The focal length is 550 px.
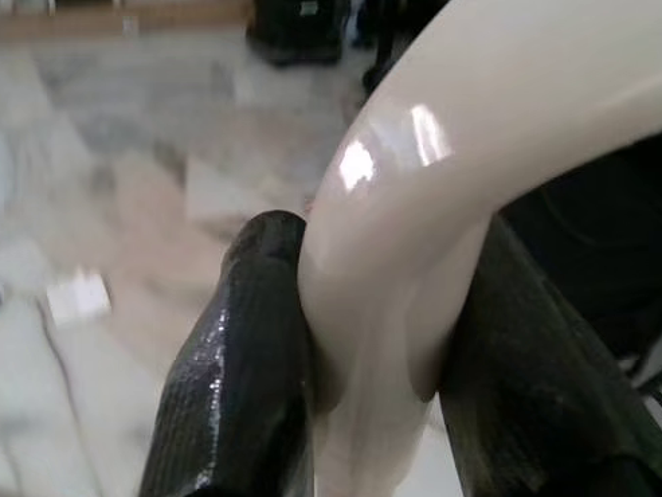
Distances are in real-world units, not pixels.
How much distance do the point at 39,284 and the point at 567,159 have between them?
44.13 inches

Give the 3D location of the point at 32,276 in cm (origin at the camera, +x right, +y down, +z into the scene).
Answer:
(-58.5, 5.4, 103.9)

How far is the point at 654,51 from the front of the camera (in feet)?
0.232

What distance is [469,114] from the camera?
0.086 metres

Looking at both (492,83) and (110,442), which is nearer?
(492,83)

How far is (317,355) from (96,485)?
855mm

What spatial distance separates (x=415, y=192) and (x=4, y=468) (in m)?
0.923

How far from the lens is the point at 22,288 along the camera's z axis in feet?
3.329

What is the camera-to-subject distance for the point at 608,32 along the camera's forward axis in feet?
0.241

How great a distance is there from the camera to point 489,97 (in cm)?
8.3

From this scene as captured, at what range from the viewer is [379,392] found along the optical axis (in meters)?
0.076

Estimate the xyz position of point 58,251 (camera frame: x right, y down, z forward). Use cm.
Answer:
(-56.2, 0.7, 109.4)

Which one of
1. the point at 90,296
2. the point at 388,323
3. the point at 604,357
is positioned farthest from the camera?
the point at 90,296

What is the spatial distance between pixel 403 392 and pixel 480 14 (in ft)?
0.195

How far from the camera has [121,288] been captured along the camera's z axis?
1.034 metres

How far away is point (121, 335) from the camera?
956 millimetres

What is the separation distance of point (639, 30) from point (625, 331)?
0.939m

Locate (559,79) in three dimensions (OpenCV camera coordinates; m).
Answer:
(0.032, -0.024, 0.077)

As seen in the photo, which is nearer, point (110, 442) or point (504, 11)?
point (504, 11)

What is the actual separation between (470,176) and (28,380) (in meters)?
0.974

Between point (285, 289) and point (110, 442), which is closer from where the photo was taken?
point (285, 289)

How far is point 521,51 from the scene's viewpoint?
80mm

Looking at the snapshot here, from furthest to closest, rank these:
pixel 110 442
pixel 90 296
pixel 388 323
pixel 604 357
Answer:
pixel 90 296 > pixel 110 442 > pixel 604 357 > pixel 388 323
